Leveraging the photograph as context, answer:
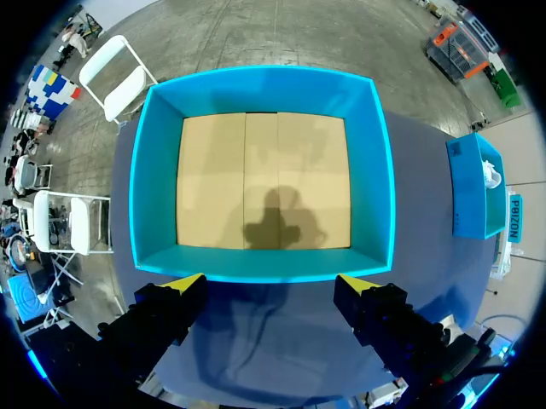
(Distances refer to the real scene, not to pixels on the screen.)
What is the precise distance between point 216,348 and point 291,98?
1.939ft

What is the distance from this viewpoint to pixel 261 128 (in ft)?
1.110

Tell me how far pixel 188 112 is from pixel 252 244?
307 mm

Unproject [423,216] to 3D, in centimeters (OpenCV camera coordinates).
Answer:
(39.4, 1.9, 34.5)

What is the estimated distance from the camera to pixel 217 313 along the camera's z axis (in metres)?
0.342

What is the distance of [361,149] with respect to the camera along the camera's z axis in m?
0.280

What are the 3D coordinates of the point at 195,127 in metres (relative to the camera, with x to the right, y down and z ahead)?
(-0.163, -0.175, 0.336)

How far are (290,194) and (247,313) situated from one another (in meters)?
0.270

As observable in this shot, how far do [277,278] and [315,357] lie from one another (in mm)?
354

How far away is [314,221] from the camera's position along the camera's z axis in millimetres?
339

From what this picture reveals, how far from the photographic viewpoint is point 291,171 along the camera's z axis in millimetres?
339

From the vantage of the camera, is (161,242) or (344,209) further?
(344,209)

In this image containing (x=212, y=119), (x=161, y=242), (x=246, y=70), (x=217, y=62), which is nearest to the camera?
(x=246, y=70)

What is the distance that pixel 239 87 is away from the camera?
0.819ft

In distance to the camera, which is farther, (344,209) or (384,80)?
(384,80)

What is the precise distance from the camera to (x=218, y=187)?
33.8 cm

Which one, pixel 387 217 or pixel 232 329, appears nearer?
pixel 387 217

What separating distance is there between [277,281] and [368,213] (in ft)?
0.600

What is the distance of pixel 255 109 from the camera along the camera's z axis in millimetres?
327

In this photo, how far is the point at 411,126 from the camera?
0.344 meters

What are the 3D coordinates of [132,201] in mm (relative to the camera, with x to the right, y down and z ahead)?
(-199, -10, 202)

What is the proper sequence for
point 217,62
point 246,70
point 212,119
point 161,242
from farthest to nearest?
point 217,62
point 212,119
point 161,242
point 246,70

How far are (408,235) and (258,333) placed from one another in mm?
427
